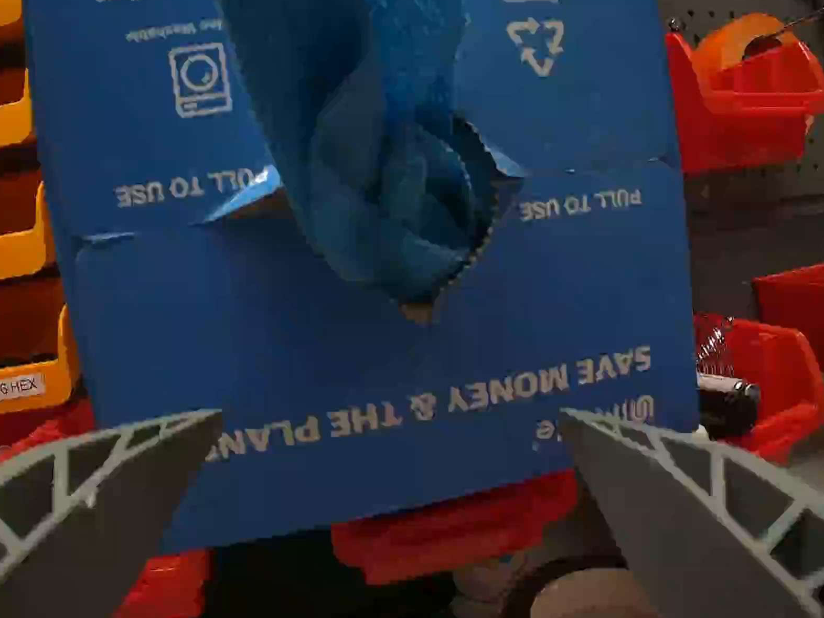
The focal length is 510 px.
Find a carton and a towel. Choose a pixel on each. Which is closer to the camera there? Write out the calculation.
Carton: pixel (371, 339), depth ≈ 13.9 cm
Towel: pixel (344, 62), depth ≈ 9.3 cm
Compare the depths: 9.3 < 13.9
Closer to the camera: towel
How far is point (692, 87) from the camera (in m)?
0.25
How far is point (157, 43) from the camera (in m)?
0.12
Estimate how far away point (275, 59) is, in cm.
8.8
